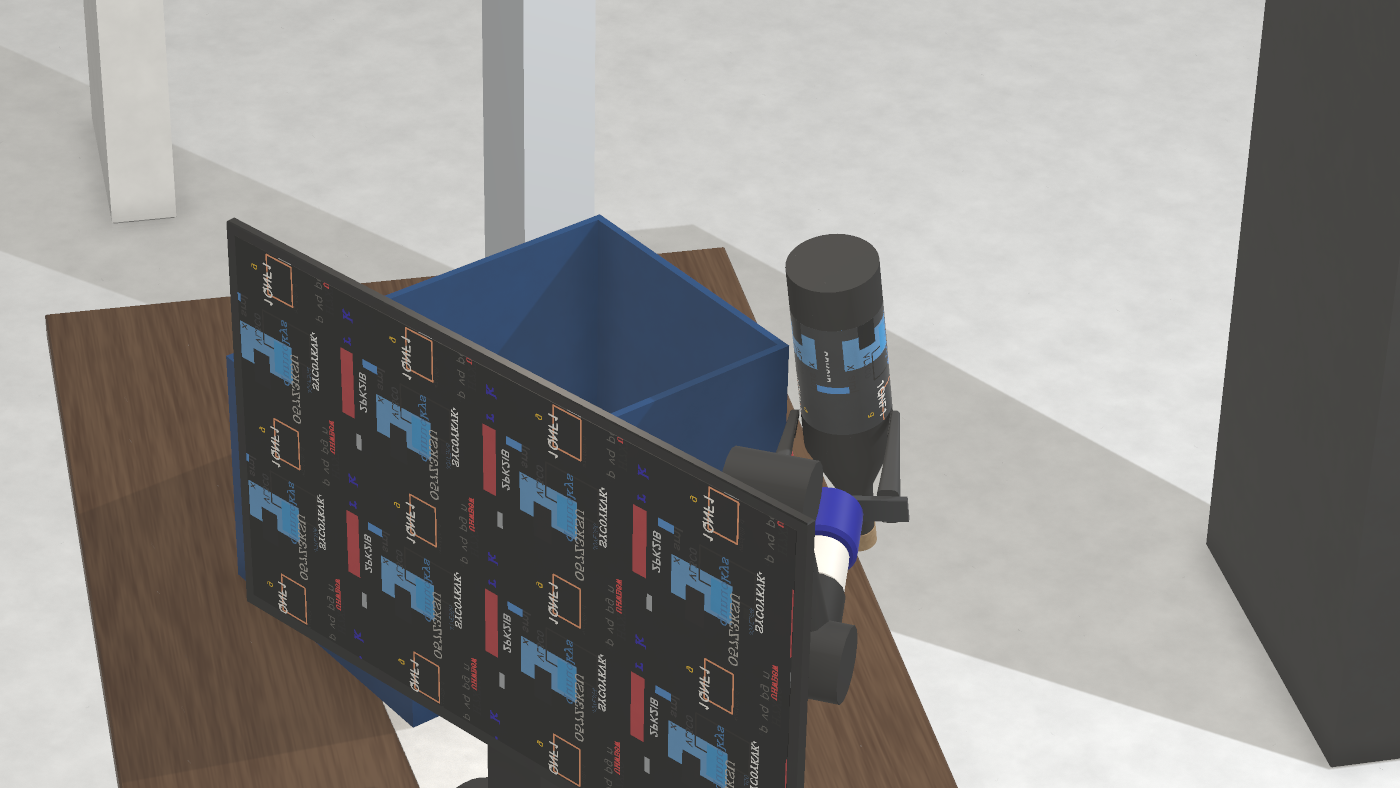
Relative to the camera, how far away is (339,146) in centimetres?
570.8

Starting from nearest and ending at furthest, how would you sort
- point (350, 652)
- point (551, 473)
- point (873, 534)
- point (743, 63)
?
point (551, 473) < point (350, 652) < point (873, 534) < point (743, 63)

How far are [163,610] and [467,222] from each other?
224.9cm

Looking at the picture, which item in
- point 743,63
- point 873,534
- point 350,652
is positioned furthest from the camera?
point 743,63

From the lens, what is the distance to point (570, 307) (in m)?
3.471

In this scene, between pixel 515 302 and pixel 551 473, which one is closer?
pixel 551 473

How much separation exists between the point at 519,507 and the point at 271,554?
0.317 metres

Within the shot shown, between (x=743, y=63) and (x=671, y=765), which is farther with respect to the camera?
(x=743, y=63)

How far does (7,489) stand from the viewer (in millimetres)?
4981

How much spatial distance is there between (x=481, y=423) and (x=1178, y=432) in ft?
8.024

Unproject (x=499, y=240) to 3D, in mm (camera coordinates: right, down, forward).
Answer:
(-258, -198, 5138)

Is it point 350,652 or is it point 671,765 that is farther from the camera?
point 350,652

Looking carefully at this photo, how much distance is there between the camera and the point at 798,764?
8.963ft

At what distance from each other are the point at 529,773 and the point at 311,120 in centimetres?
291.2

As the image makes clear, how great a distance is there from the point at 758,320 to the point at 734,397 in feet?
6.814

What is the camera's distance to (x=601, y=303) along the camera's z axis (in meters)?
3.485

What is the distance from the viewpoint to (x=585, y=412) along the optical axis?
8.961ft

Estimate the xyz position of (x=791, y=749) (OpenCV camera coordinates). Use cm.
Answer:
(6.3, 24.3, 272.9)

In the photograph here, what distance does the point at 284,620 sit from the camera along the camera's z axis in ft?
10.148

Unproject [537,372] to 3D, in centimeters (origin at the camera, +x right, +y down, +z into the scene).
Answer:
(-14.2, -1.9, 348.2)

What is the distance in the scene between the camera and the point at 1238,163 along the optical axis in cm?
571.6

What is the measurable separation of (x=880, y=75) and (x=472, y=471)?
10.304ft

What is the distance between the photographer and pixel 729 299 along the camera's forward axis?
3.756 metres
